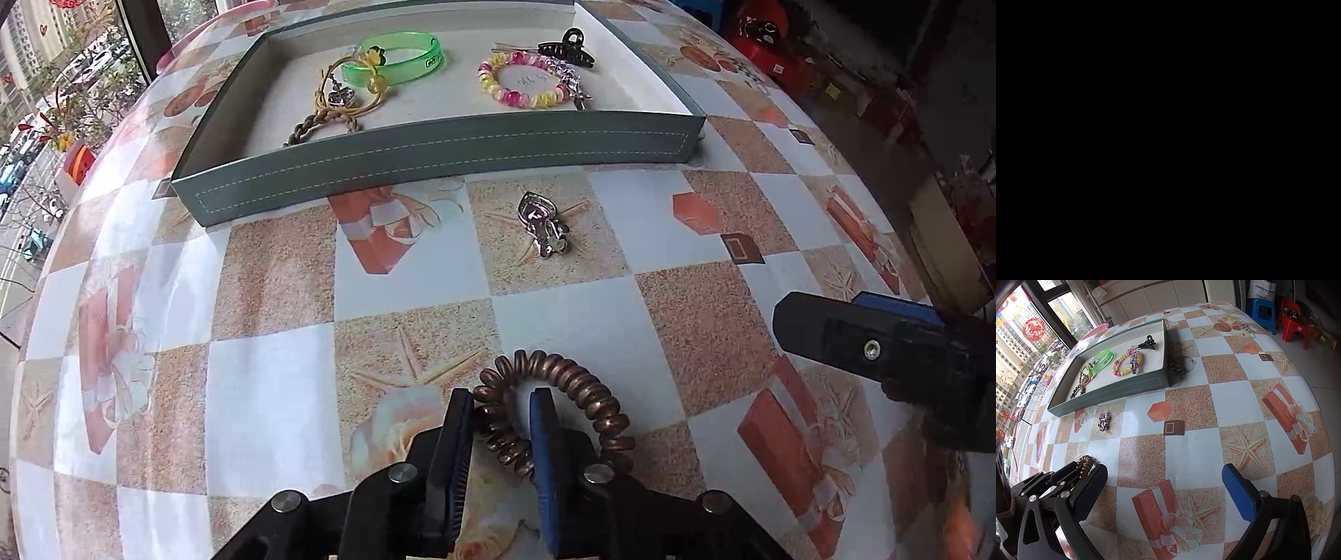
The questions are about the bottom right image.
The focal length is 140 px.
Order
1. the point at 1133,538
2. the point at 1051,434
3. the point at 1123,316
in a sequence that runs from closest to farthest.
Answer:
the point at 1133,538
the point at 1051,434
the point at 1123,316

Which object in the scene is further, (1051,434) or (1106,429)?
(1051,434)

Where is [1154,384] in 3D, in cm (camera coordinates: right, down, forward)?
(-2.0, -5.1, 19.1)

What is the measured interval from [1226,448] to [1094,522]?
7.89 inches

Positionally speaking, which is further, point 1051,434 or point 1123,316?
point 1123,316

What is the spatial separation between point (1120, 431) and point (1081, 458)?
7.6cm

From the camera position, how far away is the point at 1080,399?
0.206m

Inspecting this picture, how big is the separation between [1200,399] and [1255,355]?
0.472 feet

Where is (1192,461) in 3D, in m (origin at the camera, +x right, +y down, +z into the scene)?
(0.027, 0.045, 0.142)

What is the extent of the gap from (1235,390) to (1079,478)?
0.802 feet

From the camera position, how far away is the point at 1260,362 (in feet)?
0.577

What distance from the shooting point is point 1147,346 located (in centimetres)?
25.1

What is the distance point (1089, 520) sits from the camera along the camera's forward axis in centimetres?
13.0

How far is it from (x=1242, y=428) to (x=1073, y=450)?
0.265m

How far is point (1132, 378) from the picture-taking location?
0.176 m

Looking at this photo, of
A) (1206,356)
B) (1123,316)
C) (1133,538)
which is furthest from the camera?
(1123,316)

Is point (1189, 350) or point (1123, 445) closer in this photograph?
point (1123, 445)

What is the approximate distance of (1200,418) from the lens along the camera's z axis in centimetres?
16.2

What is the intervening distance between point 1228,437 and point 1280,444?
0.070 m

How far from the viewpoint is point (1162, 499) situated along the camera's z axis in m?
0.129

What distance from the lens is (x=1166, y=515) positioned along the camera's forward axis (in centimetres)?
12.0

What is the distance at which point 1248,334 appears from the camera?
21.4cm

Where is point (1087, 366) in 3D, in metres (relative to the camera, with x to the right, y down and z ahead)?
(-0.195, -0.133, 0.267)
